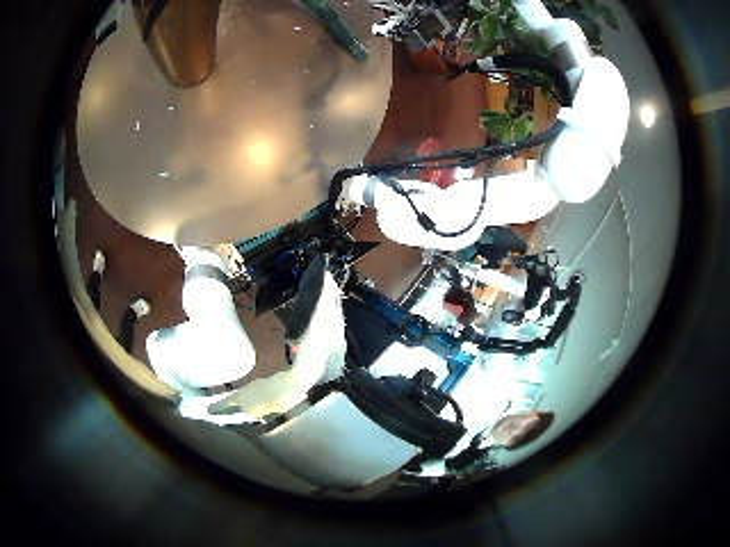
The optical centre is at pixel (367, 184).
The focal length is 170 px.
What is the depth value of the spot at pixel x=268, y=199 in centimetres? A rough figure will do. Say it as you would aloud. Answer: Thirty-four centimetres.
Could you estimate how far the spot at pixel x=354, y=181 is from the camera in centimetres? A rough figure will do. Say it as you would aloud. Answer: Forty-nine centimetres.
Give the depth of the spot at pixel x=318, y=183 relative to the camera. Measure in centimetres. A rough figure will do. Say it as you would aloud. Answer: Forty-two centimetres.
Tell me: the spot at pixel x=220, y=133 or the spot at pixel x=320, y=121, which is nearer the camera? Answer: The spot at pixel x=220, y=133.
The spot at pixel x=265, y=308 and the spot at pixel x=268, y=199: distance in centimetres? A rough figure will do. Say it as you would aloud. Answer: Twenty-four centimetres.
How far off is the spot at pixel x=277, y=112 from whoever took this picture in centimetres? A rough figure will do. Say it as you would aloud. Answer: Thirty-one centimetres.
